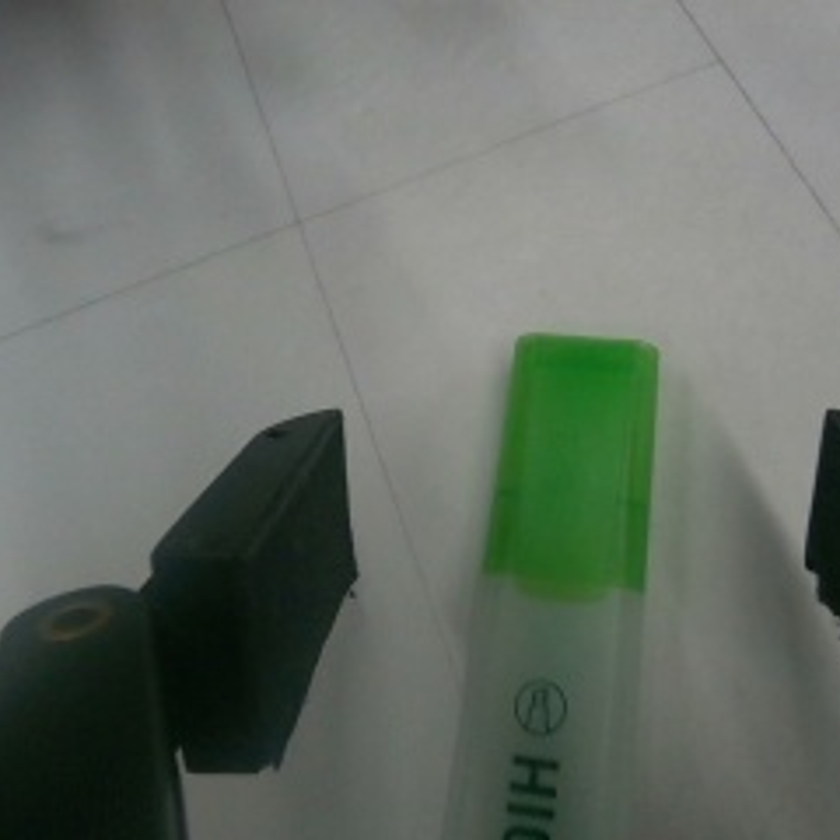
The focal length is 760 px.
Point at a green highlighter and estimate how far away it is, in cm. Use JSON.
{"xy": [544, 768], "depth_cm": 9.7}
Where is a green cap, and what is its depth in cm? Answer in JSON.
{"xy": [568, 523], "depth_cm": 10.9}
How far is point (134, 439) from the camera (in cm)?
13.6
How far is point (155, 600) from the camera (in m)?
0.066
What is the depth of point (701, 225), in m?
0.141
